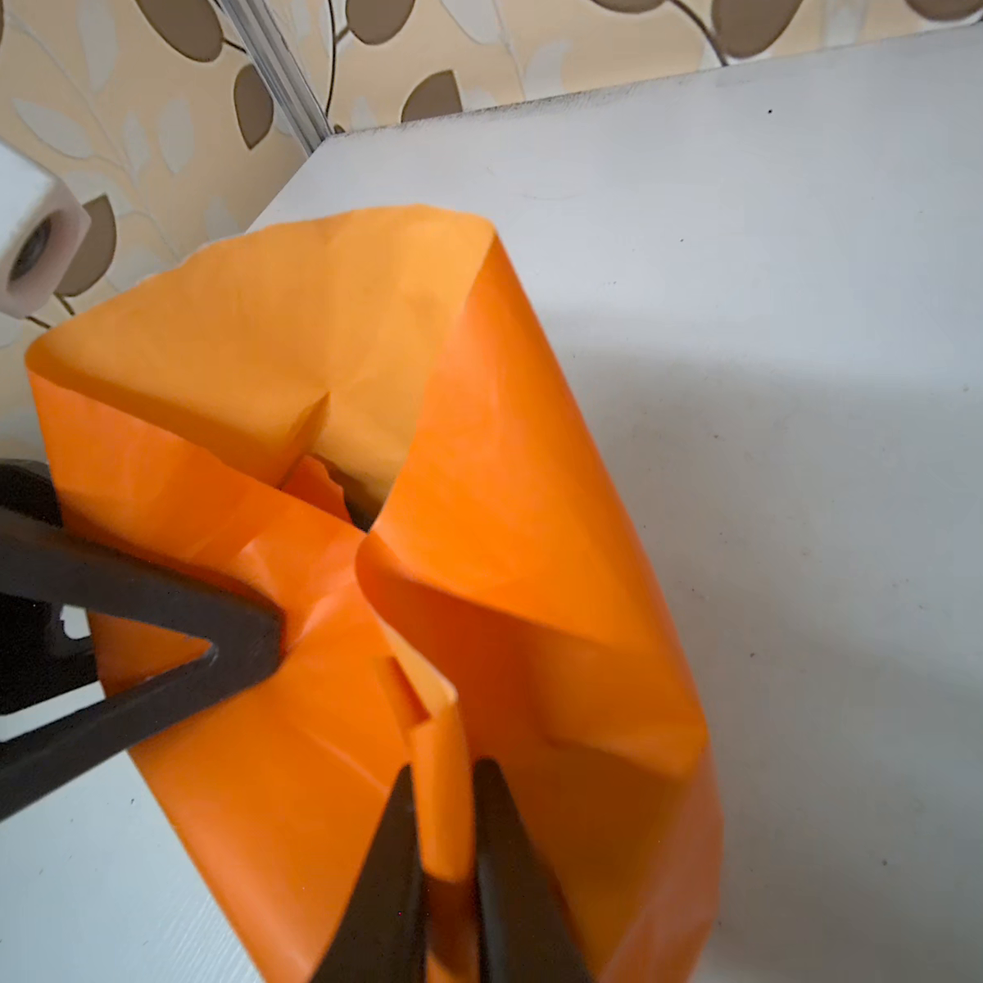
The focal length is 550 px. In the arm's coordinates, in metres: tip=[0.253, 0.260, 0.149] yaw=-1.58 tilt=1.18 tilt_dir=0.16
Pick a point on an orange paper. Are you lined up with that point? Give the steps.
Orange paper: at (328, 370)
Spot straight below the gripper: (590, 872)
Offset right in the image ~ -0.025 m
Offset up in the image ~ 0.094 m
Image right, in the arm's axes = (cos(yaw), sin(yaw)) = (cos(-1.58), sin(-1.58)) = (-0.009, -1.000)
Image up, in the arm's axes = (-sin(yaw), cos(yaw)) = (1.000, -0.009)
Move = offset right * image right + offset up * image up = -0.025 * (-0.009, -1.000) + 0.094 * (1.000, -0.009) = (0.094, 0.024) m
Goal = tip + move = (0.253, 0.260) + (0.094, 0.024) = (0.347, 0.284) m
Distance to move = sqrt(0.094**2 + 0.024**2) = 0.097 m
Lined up (within 0.02 m)? 0.097 >= 0.02, so no
